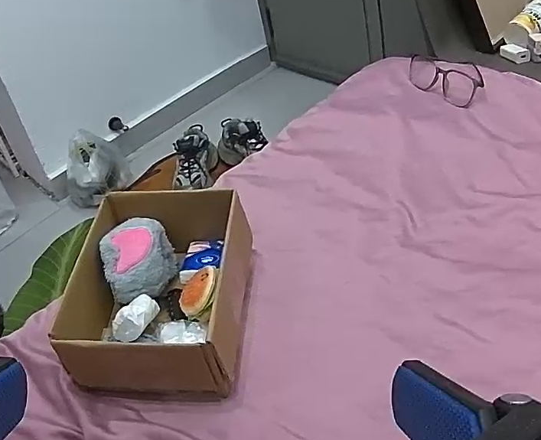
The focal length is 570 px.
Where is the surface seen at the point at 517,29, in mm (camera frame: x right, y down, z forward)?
(472, -354, 966)

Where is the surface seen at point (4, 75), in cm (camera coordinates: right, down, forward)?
(-70.9, -39.5, 139.0)

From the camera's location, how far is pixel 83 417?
522mm

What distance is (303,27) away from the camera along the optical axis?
184.7cm

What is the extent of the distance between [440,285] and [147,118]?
4.446 ft

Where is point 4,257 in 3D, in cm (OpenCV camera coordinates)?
(-73.8, 10.5, 147.6)

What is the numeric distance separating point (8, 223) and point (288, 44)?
111.8 centimetres

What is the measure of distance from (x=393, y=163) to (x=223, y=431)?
0.41 m

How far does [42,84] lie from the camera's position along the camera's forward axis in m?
1.48

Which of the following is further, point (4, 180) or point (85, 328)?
point (4, 180)

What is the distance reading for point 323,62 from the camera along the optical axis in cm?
188.4

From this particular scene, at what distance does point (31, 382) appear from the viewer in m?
0.57

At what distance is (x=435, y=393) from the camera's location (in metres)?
0.11

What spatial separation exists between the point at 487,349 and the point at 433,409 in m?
0.43

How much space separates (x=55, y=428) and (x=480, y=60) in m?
0.90

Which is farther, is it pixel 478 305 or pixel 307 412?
pixel 478 305

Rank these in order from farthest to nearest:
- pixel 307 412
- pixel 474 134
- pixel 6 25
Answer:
1. pixel 6 25
2. pixel 474 134
3. pixel 307 412

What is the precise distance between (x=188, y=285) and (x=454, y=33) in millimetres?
734

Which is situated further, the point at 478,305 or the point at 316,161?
the point at 316,161

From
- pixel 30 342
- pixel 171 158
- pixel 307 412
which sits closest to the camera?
pixel 307 412

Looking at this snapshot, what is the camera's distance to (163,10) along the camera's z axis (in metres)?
1.66

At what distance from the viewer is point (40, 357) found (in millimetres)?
581

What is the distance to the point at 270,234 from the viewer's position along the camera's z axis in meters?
0.69
